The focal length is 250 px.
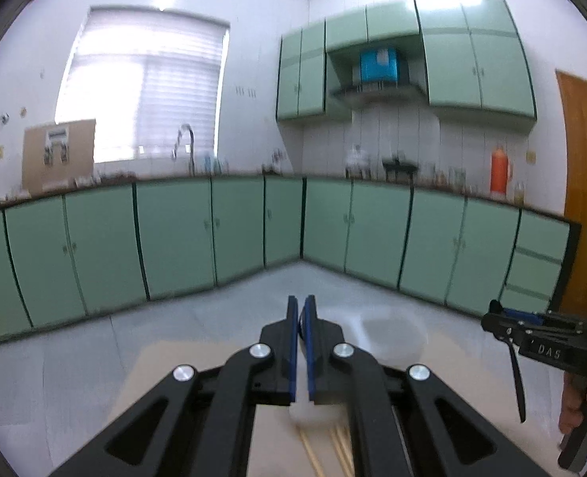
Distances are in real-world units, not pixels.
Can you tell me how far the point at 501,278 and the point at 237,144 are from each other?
7.650ft

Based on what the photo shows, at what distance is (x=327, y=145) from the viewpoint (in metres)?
2.475

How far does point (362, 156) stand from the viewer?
1.874 m

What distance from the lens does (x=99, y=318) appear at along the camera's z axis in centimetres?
106.0

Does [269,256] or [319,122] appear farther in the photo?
[319,122]

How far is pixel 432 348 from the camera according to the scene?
349 millimetres

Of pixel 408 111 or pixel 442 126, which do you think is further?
pixel 408 111

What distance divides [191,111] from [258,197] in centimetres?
98.1

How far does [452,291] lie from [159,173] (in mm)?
2268

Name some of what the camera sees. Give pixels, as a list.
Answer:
- holder (391, 337)

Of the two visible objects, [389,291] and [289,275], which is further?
[289,275]

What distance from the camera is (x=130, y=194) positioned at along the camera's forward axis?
1.104 metres

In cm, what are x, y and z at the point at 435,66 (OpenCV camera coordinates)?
(96.1, -119.6, 115.0)

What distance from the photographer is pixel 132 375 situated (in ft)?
0.844

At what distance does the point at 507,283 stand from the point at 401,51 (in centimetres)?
196.6

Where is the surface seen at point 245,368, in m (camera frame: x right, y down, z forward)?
(-0.016, 0.043, 0.071)

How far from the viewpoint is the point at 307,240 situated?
2153 millimetres

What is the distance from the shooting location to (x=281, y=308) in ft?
4.711
